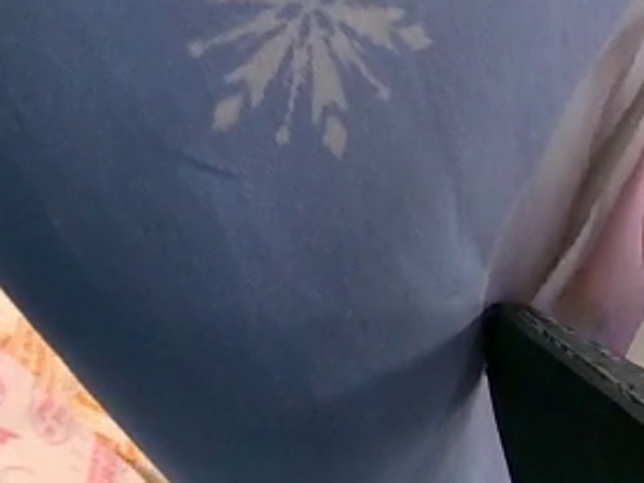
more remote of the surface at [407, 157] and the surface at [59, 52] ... The surface at [407, 157]
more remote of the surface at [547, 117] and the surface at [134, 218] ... The surface at [547, 117]
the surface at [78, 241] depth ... 10.4 cm
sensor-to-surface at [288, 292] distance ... 12.0 cm
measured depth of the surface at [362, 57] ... 11.7 cm
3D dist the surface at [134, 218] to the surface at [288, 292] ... 2.5 cm
